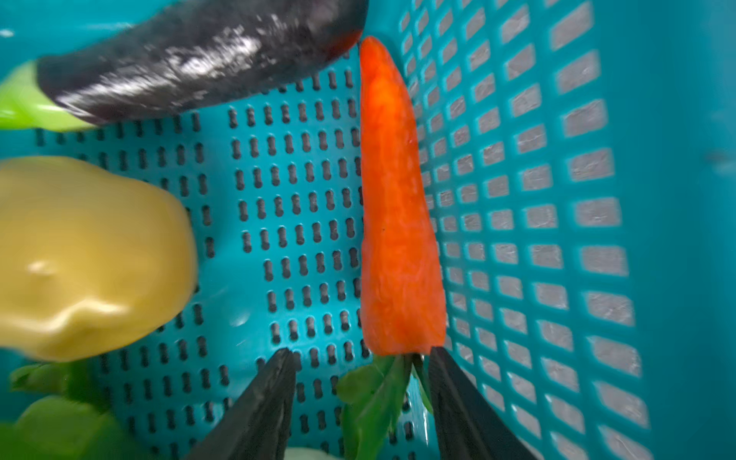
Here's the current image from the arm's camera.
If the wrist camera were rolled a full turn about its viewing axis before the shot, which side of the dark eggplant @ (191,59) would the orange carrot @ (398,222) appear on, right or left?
Right
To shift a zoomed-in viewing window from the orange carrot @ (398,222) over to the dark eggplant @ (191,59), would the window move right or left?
Left
